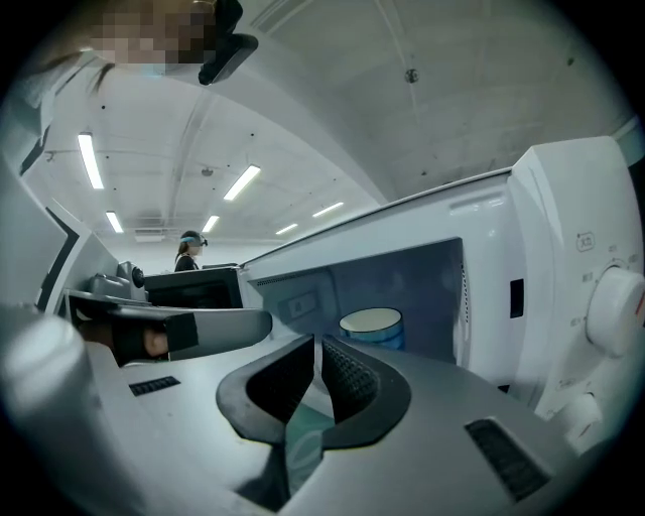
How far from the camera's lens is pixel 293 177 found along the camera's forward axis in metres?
3.747

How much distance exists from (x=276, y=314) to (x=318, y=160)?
3.877 metres

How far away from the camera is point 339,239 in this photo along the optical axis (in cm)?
11.7

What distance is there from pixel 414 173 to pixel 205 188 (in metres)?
5.849

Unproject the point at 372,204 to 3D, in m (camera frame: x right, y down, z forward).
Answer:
(1.678, -1.805, 4.700)

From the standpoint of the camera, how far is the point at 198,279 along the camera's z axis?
0.188m

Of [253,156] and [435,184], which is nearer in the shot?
[253,156]

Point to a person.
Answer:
[189,253]

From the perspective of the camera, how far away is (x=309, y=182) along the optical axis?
4.147 metres

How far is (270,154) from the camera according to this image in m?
2.745

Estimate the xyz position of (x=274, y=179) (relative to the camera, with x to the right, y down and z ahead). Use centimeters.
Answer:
(-124.0, -208.3, 364.3)

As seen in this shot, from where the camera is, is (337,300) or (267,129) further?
(267,129)

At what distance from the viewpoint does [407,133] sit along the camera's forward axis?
2.393 metres

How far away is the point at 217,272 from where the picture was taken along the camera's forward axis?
0.213m

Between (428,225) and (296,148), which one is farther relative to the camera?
(296,148)

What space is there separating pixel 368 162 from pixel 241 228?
5.044 metres

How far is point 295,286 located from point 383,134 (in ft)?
11.865

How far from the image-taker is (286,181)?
151.51 inches
